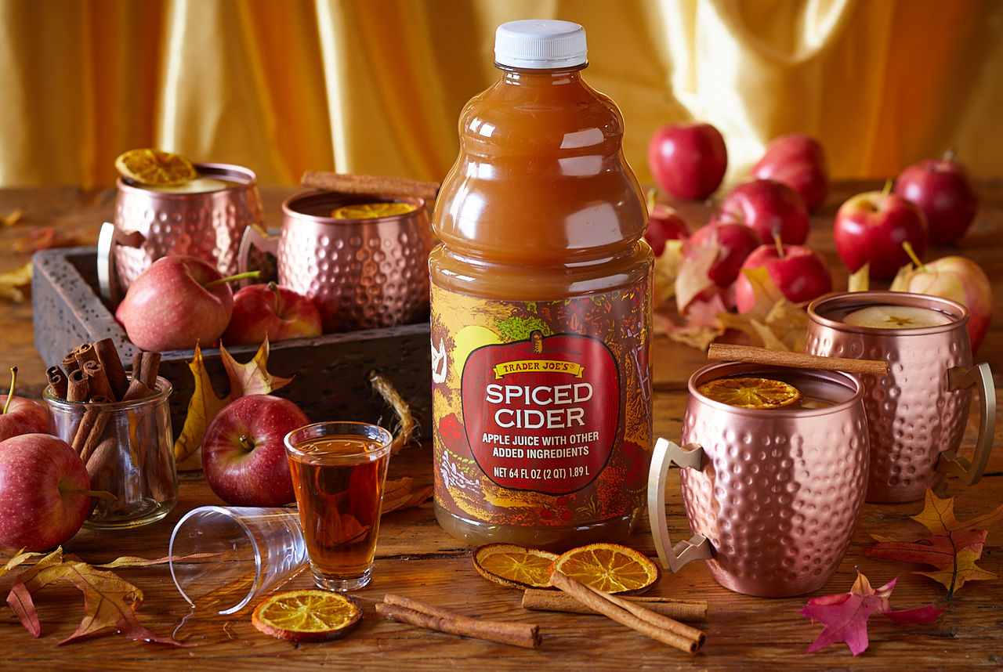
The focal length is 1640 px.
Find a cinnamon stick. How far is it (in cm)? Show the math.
Position in the image: (649, 601)
Edges: (523, 600), (705, 610)
Size in pixels = √((705 − 523)² + (610 − 600)²) = 182 px
Actual size ≈ 8.8 cm
Depth = focal length × actual size ÷ size in pixels = 1640 × 8.8 ÷ 182 = 79.3 cm
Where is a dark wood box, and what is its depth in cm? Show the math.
Position in the image: (297, 359)
Edges: (35, 305), (429, 392)
Size in pixels = √((429 − 35)² + (392 − 305)²) = 403 px
Actual size ≈ 24.4 cm
Depth = focal length × actual size ÷ size in pixels = 1640 × 24.4 ÷ 403 = 99.3 cm
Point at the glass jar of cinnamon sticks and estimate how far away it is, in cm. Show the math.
Position in the image: (117, 431)
Edges: (88, 343), (146, 522)
Size in pixels = √((146 − 88)² + (522 − 343)²) = 188 px
Actual size ≈ 10.0 cm
Depth = focal length × actual size ÷ size in pixels = 1640 × 10.0 ÷ 188 = 87.2 cm
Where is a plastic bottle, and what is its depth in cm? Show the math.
Position in the image: (541, 309)
Edges: (541, 20), (541, 546)
Size in pixels = 546 − 20 = 526 px
Actual size ≈ 26.2 cm
Depth = focal length × actual size ÷ size in pixels = 1640 × 26.2 ÷ 526 = 81.7 cm
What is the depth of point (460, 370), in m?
0.831
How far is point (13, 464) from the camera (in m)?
0.811
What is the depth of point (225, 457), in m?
0.890
